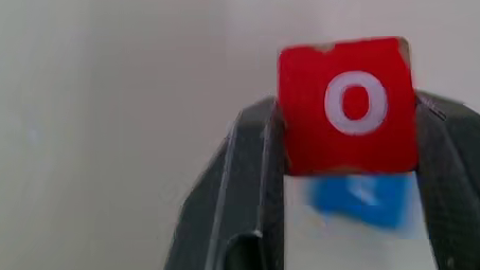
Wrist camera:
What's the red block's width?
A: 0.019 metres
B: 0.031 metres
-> B: 0.031 metres
